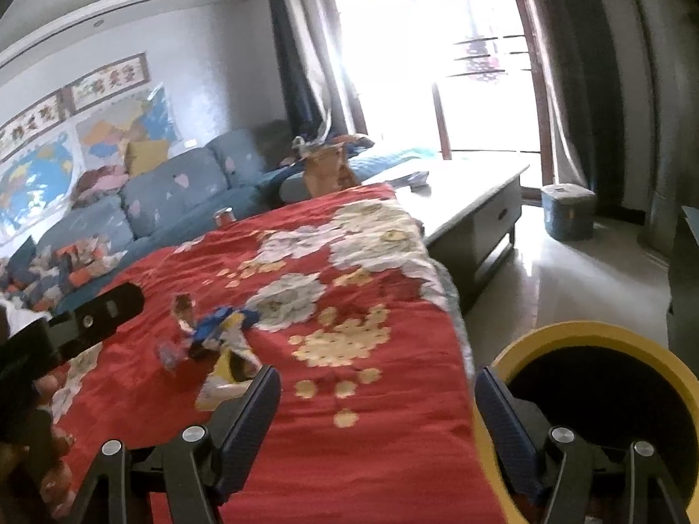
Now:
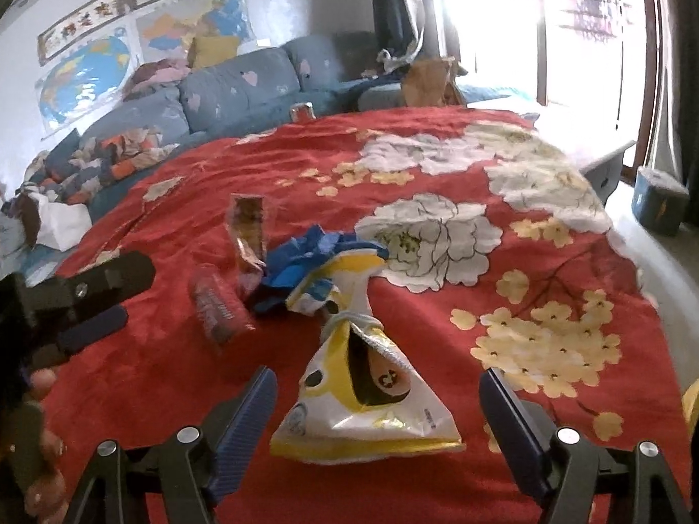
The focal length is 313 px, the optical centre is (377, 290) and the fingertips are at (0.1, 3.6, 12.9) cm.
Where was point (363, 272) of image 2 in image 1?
[238, 323]
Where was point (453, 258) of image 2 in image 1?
[296, 309]
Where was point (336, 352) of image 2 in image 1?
[222, 362]
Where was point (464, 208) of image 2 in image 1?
[309, 277]
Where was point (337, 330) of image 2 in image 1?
[223, 351]
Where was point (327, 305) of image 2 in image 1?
[220, 341]
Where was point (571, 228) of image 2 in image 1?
[372, 271]
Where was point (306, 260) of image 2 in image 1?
[210, 322]
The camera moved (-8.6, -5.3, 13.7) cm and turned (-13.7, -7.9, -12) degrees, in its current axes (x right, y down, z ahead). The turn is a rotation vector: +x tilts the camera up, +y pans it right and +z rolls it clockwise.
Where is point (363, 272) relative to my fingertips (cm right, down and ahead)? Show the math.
Same point in image 1: (238, 323)
Lens distortion: too large to triangulate
Estimated depth: about 15.1 cm
Right of the camera = (x - centre x) * depth / focal length = (363 - 377) * 15.1 / 313 = -0.7 cm
Down from the camera = (y - centre y) * depth / focal length = (272 - 290) * 15.1 / 313 = -0.9 cm
From the fingertips = (right, down, depth) - fingertips = (-0.7, -0.9, 15.1) - (0.1, 3.6, 12.9) = (-0.8, -4.5, 2.2) cm
Between the fingers? no
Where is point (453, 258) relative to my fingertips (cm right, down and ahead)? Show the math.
Same point in image 1: (296, 309)
Lens distortion: small
Corrected for the turn = (296, 309) rotated by (13.7, 7.9, 12) degrees = (345, 222)
Disparity in x = 345 - 453 = -108 px
Pixels from centre = 345 - 377 = -32 px
Depth = (focal length * move right - pixels from centre * move ahead) / disparity = (313 * (-8.6) - (-32) * 13.7) / (-108) = (-2691.8 - (-438.4)) / (-108) = -2253.4 / (-108) = 20.9 cm
Right of the camera = (x - centre x) * depth / focal length = (453 - 377) * 20.9 / 313 = 5.1 cm
Down from the camera = (y - centre y) * depth / focal length = (258 - 290) * 20.9 / 313 = -2.1 cm
From the fingertips = (right, down, depth) - fingertips = (5.1, -2.1, 20.9) - (0.1, 3.6, 12.9) = (5.0, -5.7, 8.0) cm
Between the fingers? no
